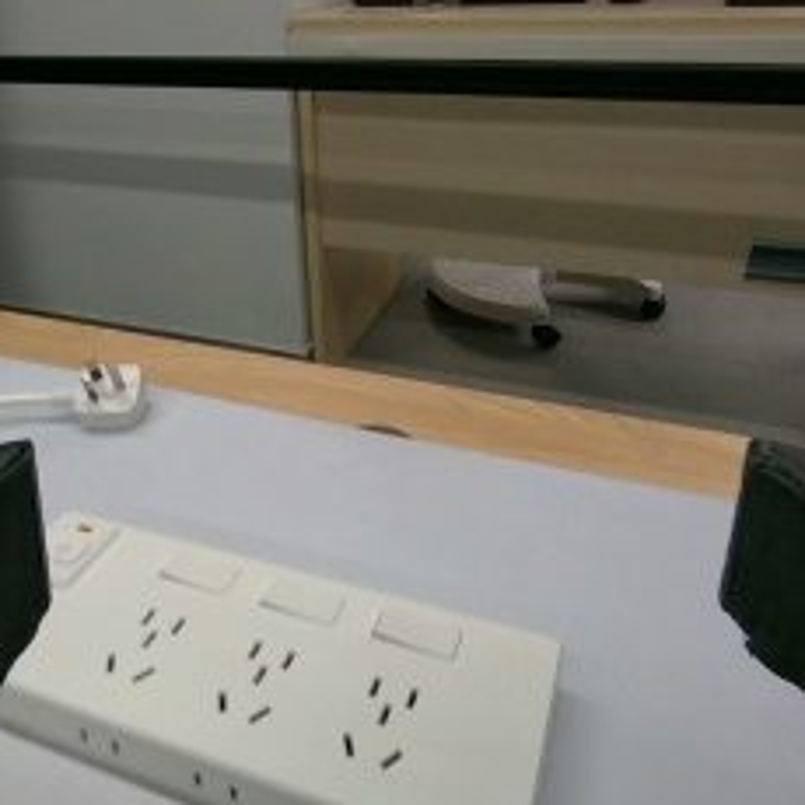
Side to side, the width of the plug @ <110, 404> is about 0.040 m.
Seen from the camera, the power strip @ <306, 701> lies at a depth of 0.244 m.
